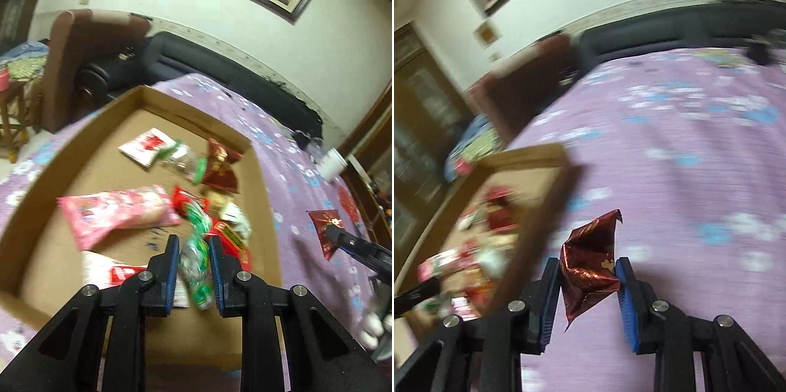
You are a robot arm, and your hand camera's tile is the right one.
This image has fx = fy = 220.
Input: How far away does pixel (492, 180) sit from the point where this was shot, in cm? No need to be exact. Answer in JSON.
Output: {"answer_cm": 37}
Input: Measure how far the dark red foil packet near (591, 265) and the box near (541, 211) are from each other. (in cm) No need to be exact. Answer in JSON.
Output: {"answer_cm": 13}
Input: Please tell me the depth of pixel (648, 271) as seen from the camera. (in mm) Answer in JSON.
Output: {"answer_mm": 163}
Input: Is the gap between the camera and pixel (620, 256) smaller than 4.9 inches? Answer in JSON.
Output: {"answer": false}
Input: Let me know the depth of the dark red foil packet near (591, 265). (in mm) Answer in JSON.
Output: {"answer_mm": 107}
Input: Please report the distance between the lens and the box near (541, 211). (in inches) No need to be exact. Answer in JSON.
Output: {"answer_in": 9}
